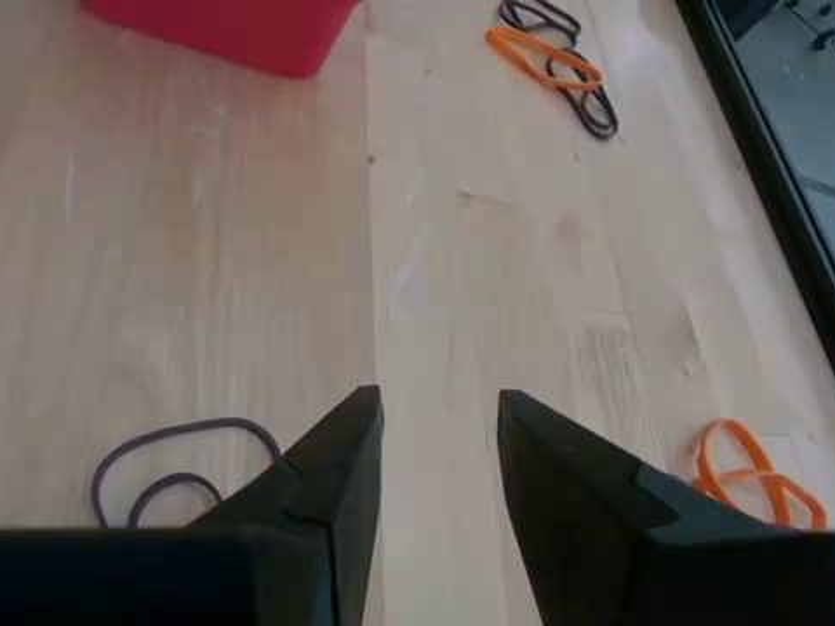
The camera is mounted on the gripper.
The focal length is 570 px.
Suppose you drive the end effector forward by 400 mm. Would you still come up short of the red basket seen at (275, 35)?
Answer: Nope
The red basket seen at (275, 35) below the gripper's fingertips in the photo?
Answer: Nope
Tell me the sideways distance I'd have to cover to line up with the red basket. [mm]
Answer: left 63
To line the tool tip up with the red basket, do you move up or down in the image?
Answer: up
